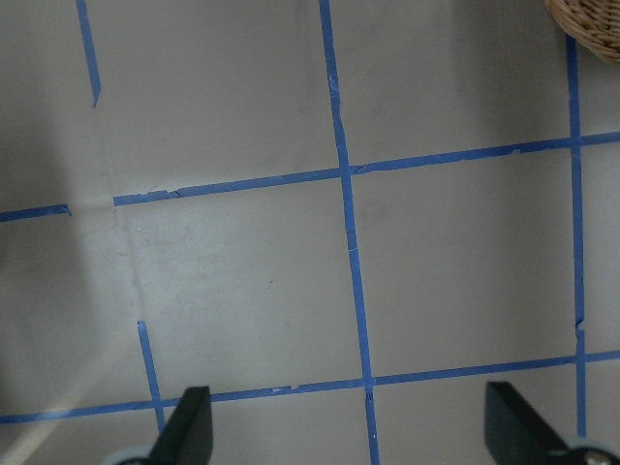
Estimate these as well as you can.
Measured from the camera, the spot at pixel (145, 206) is 0.485 meters away.
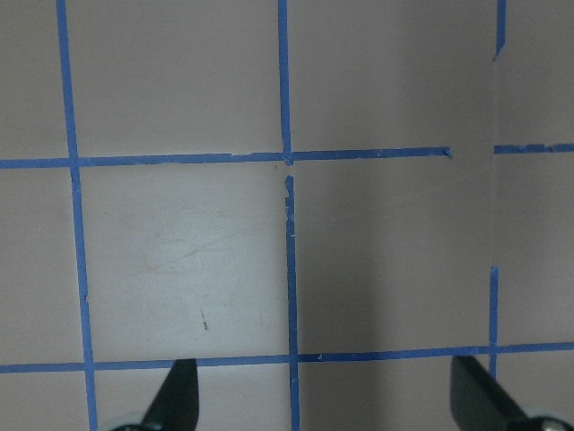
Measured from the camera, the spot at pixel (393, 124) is 0.471 meters away.
